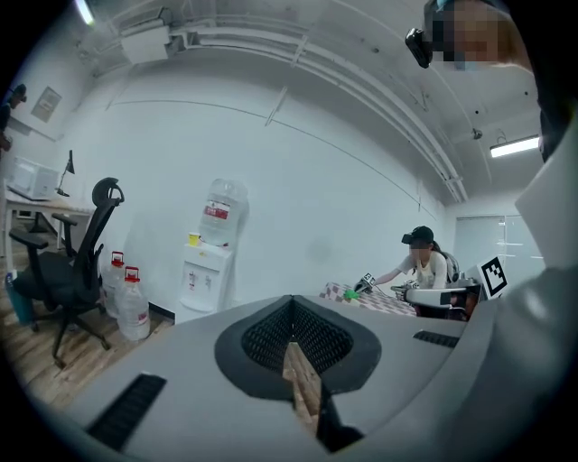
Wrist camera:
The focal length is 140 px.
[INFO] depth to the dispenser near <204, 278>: 0.78 m
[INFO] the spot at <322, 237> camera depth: 1.25 m
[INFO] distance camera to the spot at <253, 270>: 1.10 m
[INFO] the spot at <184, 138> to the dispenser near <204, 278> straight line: 1.25 m
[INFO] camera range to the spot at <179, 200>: 0.95 m
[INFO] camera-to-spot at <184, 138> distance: 0.93 m
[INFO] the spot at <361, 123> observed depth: 1.42 m
